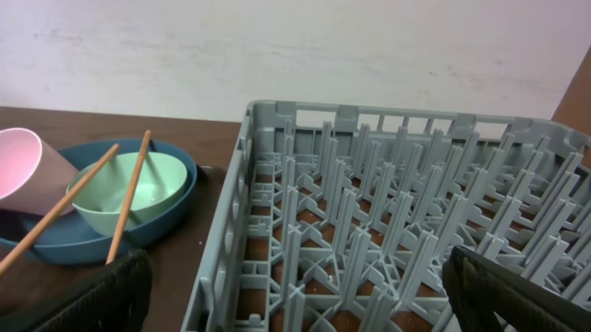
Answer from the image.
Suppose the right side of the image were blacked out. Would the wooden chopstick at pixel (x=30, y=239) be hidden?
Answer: No
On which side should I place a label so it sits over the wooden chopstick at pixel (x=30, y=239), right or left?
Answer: Left
